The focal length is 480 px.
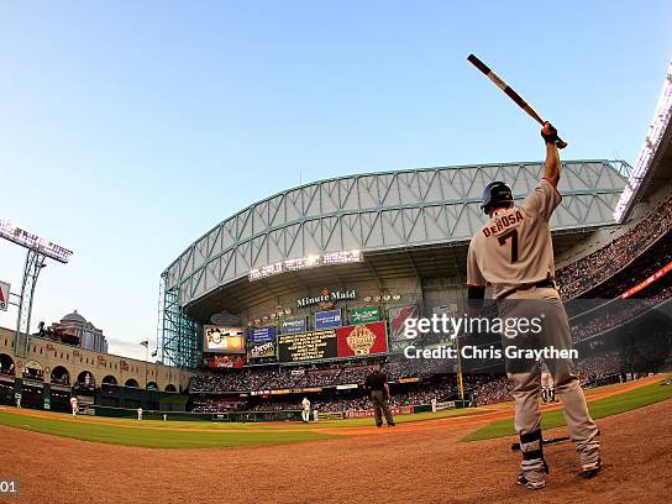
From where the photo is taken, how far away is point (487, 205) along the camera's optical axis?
13.5 feet

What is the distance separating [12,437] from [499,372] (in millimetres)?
43071

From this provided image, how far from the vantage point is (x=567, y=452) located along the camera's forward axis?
432cm

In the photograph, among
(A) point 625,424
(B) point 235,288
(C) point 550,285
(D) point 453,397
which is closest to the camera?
(C) point 550,285

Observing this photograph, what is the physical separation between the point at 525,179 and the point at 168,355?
1937 inches

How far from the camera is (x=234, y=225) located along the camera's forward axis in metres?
58.8

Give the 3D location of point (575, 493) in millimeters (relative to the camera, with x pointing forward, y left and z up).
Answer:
(2979, -1457, -1474)

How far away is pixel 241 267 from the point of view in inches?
2157

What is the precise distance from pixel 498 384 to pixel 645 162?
793 inches

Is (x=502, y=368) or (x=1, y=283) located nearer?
(x=1, y=283)

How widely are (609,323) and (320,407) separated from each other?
26874mm

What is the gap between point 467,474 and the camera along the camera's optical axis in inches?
163

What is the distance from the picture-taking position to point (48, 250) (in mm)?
39763

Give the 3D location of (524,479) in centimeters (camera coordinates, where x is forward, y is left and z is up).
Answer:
(342, -132, -160)

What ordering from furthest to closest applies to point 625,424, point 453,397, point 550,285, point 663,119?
point 453,397 > point 663,119 > point 625,424 > point 550,285

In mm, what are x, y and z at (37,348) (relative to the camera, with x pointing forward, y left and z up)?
(39550, 25042, -8140)

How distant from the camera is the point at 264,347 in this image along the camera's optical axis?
51.9 meters

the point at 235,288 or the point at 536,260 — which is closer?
the point at 536,260

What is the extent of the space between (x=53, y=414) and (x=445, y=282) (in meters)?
38.9

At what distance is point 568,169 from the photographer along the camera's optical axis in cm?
5230

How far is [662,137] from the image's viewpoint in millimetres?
28896

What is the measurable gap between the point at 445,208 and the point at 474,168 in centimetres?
621
